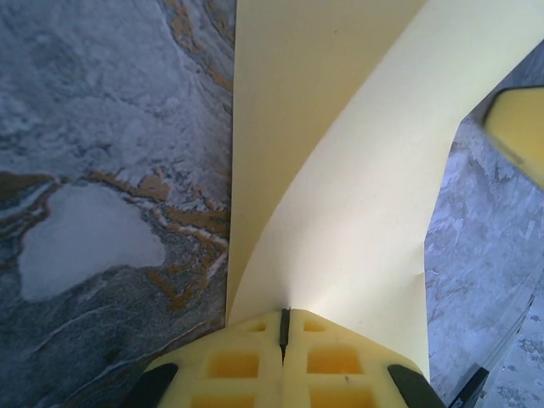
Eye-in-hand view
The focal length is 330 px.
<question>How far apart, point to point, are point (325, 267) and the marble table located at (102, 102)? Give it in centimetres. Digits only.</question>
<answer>7.1</answer>
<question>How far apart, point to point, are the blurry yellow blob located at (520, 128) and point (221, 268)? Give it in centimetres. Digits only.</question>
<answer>11.2</answer>
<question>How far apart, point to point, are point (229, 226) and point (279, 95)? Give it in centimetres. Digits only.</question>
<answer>2.8</answer>
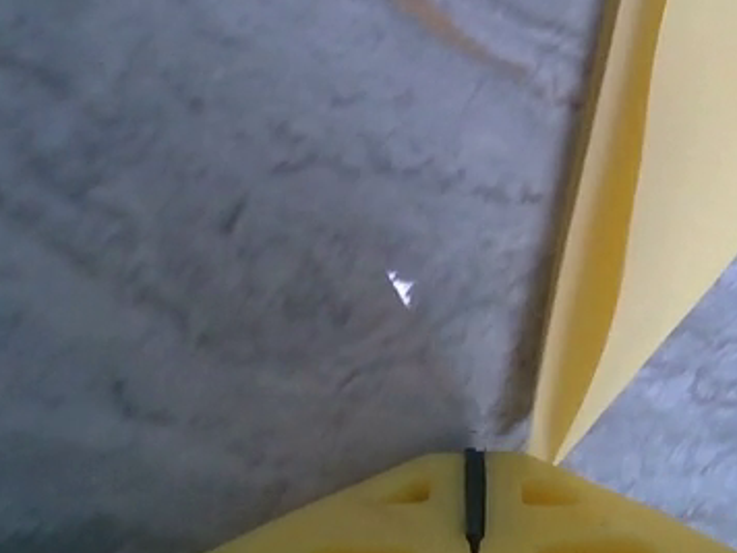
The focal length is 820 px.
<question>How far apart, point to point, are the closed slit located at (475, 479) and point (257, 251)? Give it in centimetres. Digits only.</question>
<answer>3.2</answer>
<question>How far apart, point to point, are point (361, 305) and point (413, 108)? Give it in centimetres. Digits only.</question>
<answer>2.0</answer>
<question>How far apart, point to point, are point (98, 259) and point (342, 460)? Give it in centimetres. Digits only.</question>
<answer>3.4</answer>
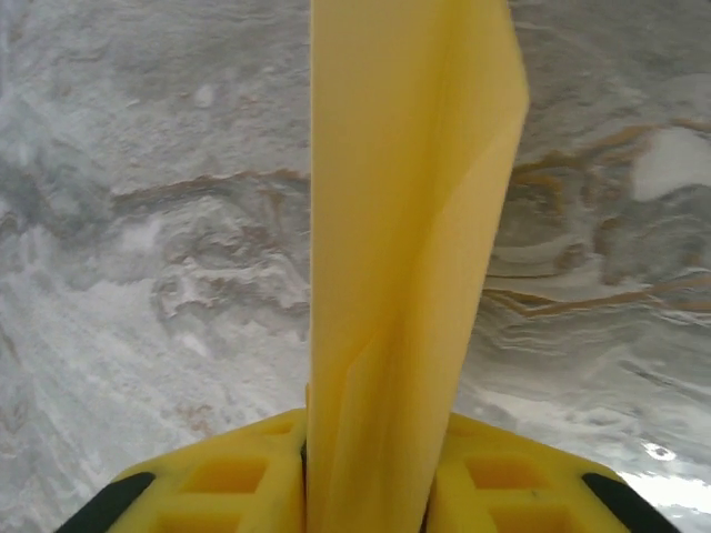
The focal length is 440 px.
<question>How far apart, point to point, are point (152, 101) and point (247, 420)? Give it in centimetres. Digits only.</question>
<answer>16.1</answer>
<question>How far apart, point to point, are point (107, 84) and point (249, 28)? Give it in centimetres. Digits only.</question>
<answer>10.5</answer>
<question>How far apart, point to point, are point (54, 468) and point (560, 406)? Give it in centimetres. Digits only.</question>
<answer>33.7</answer>
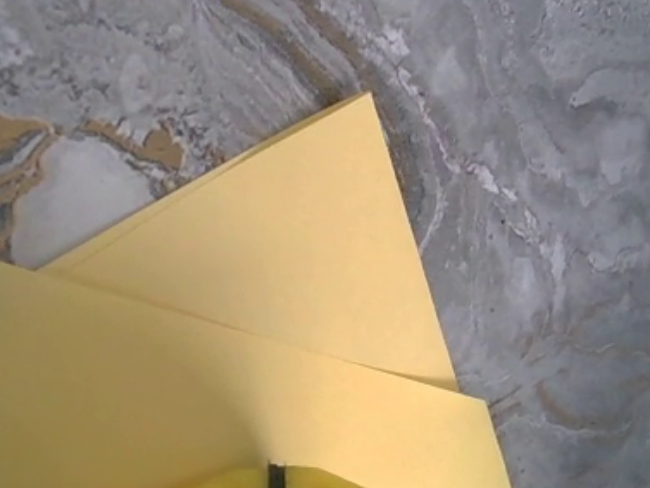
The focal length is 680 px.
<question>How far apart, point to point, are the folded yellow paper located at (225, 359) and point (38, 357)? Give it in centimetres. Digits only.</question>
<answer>2.5</answer>
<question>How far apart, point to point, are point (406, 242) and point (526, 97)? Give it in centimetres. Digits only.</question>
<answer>4.5</answer>
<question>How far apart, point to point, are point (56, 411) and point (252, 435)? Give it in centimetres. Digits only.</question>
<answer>2.8</answer>
